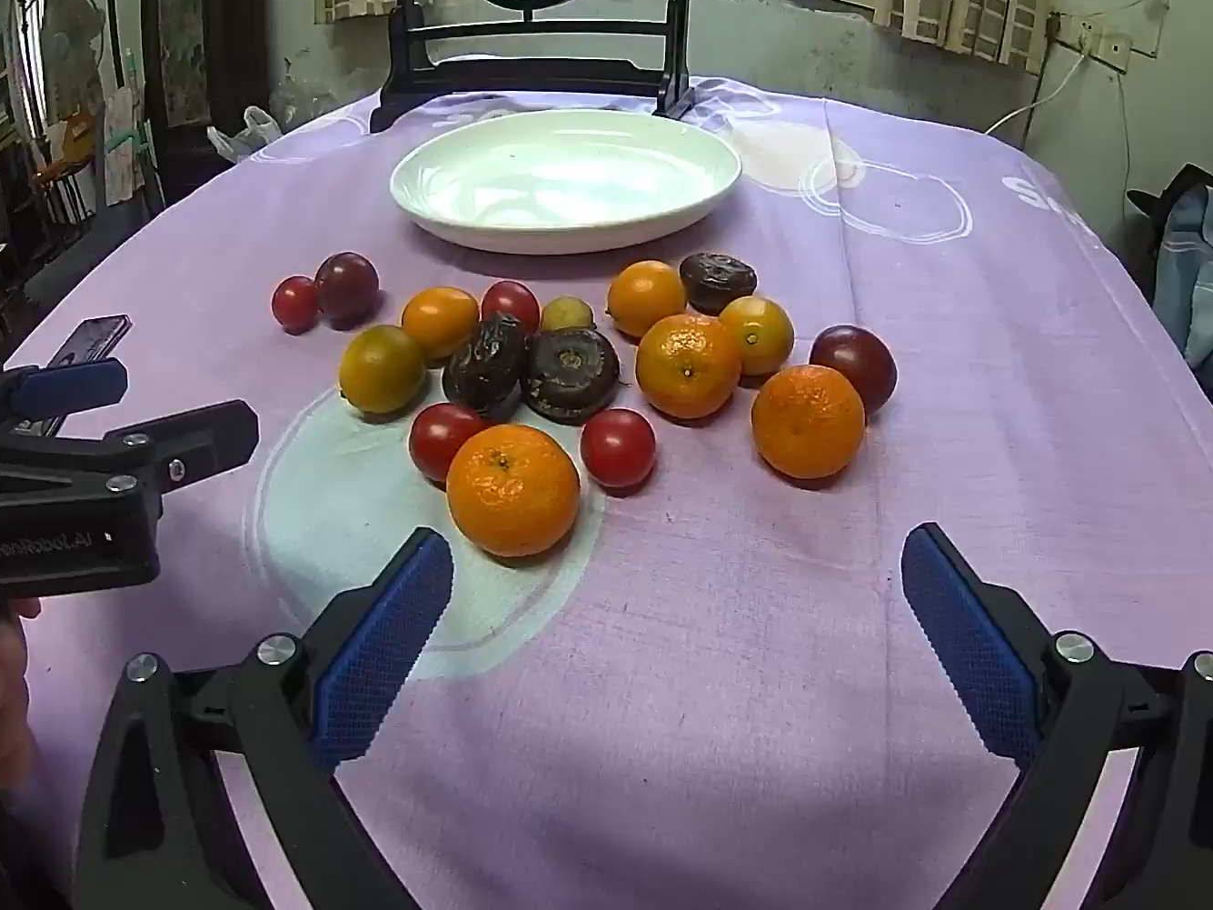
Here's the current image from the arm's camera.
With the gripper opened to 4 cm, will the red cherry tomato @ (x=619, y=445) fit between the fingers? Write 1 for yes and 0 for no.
1
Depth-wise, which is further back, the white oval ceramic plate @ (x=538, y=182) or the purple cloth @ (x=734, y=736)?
It would be the white oval ceramic plate.
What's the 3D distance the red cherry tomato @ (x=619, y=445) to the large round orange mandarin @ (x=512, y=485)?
Straight line: 5 cm.
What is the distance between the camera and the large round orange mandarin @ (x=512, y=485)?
Somewhere near 17 cm.
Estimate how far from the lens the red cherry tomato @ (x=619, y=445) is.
20 cm from the camera.
